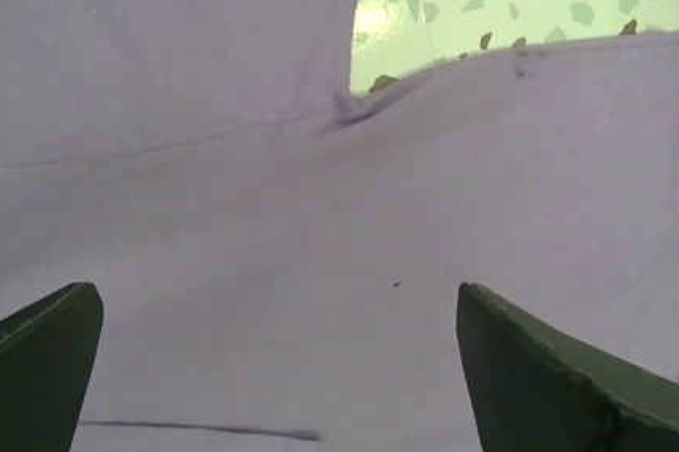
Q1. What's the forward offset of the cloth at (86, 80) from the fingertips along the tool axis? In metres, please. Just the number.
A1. 0.126

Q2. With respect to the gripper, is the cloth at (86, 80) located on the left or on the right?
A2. left

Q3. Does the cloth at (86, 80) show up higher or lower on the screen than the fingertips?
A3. higher

